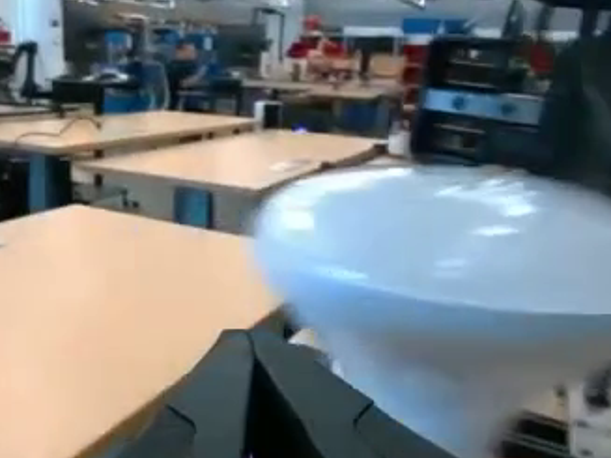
Operator: The spot at [456, 144] closer than the spot at [75, 124]? (yes/no)
Robot: yes
Operator: Let me know the depth of the spot at [572, 395]. Tell me briefly.
Robot: About 0.70 meters.
Operator: Find out if the spot at [341, 139] is farther than 2 meters from the camera
(yes/no)
Robot: yes
Operator: Tell me the distance from the viewpoint to the spot at [43, 79]. Tell me briefly.
Robot: 3.55 meters, roughly.
